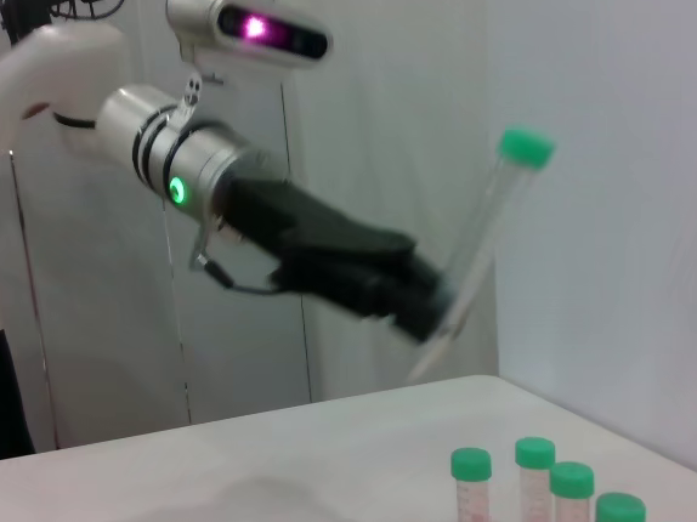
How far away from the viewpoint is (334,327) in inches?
80.20

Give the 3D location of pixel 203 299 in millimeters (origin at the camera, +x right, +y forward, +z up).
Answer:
(-445, 2262, -118)

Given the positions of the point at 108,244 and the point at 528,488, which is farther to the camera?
the point at 108,244

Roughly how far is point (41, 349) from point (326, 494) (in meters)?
1.73

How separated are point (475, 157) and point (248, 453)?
711 millimetres

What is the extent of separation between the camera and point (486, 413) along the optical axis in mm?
837

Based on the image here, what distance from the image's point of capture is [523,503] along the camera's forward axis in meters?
0.42

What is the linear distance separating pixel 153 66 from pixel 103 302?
2.341 ft

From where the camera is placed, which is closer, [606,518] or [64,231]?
[606,518]

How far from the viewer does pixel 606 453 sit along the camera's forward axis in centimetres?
70.4

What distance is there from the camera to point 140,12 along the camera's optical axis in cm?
217.1

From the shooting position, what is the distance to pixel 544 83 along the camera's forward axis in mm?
804

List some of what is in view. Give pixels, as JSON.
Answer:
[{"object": "test tube", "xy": [476, 255]}]

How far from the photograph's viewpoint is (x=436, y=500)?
632 millimetres

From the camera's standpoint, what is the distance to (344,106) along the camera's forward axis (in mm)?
1800

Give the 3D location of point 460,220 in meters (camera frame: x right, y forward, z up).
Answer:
(0.204, 1.335, 0.074)

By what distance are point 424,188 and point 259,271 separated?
3.057ft

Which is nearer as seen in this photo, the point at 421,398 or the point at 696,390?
the point at 696,390
